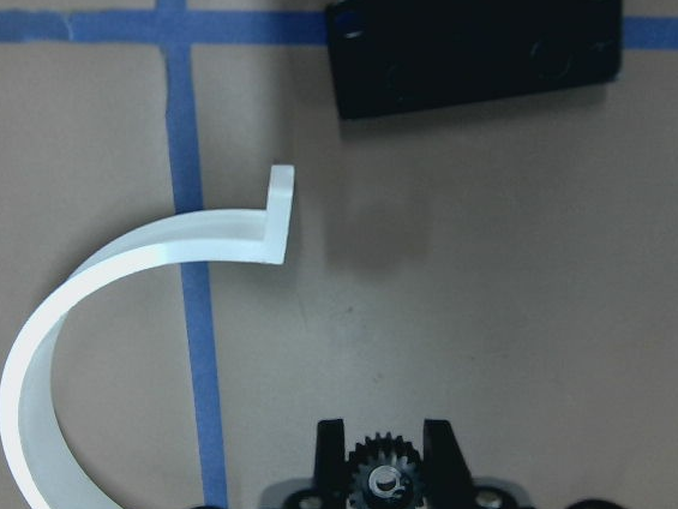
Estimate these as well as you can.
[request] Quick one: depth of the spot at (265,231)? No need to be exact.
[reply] Estimated at 17cm.
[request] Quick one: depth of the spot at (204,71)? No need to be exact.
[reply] Estimated at 18cm.
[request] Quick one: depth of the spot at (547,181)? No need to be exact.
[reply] Estimated at 20cm.
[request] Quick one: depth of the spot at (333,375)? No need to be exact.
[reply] Estimated at 22cm.
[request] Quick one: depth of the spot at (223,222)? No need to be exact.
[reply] Estimated at 18cm.
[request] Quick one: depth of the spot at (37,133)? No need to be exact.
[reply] Estimated at 18cm.
